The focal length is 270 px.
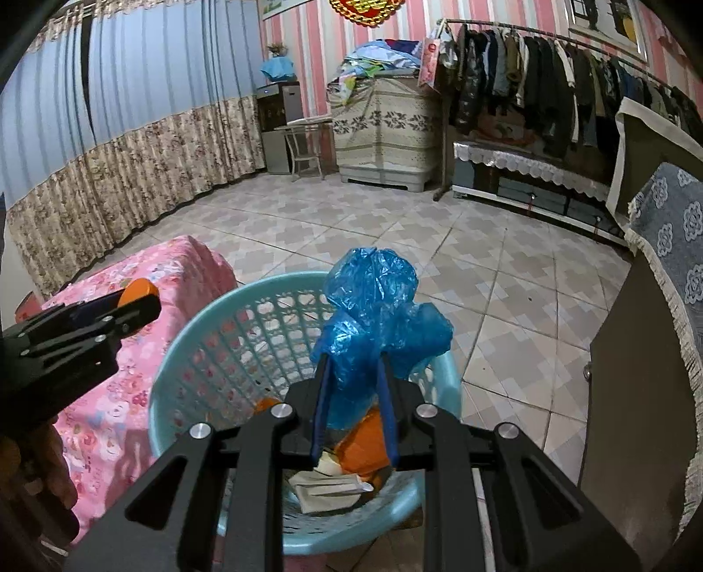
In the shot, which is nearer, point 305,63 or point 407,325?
point 407,325

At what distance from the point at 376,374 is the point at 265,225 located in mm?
1634

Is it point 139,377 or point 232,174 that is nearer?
point 139,377

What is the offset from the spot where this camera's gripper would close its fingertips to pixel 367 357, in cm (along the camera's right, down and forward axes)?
(0.6, -0.6, -1.0)

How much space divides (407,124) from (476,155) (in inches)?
19.87

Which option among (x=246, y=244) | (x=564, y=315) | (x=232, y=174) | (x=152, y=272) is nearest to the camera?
(x=152, y=272)

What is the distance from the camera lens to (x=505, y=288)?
0.972 m

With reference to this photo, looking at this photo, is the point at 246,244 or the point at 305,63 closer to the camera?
the point at 246,244

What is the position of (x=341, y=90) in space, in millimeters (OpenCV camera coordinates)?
(-82, -1442, 1588)

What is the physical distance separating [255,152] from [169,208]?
113.2 centimetres

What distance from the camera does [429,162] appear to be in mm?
1764

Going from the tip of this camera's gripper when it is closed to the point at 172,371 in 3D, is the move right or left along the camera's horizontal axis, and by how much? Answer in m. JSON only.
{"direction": "left", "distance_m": 0.159}

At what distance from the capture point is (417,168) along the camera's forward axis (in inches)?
68.20

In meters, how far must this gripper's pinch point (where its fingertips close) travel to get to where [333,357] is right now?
0.015

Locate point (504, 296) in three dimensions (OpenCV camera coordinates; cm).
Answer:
(59.1, 3.1, 93.5)

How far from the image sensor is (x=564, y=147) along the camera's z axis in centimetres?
101.6

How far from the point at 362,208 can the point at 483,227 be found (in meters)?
0.749

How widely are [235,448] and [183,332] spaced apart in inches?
7.74

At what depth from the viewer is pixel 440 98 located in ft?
4.913

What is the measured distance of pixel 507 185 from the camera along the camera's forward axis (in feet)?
4.853

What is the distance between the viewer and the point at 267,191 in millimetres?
2173

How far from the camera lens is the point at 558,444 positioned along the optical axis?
47.0 centimetres

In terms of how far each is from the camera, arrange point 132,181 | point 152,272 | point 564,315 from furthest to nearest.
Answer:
point 132,181
point 564,315
point 152,272

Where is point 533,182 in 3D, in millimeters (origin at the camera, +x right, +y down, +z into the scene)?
(1173, -687, 1374)

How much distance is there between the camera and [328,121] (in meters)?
2.037

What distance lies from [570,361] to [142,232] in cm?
301.4

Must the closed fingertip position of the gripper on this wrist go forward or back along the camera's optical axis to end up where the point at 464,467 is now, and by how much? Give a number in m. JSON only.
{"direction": "back", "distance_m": 0.079}
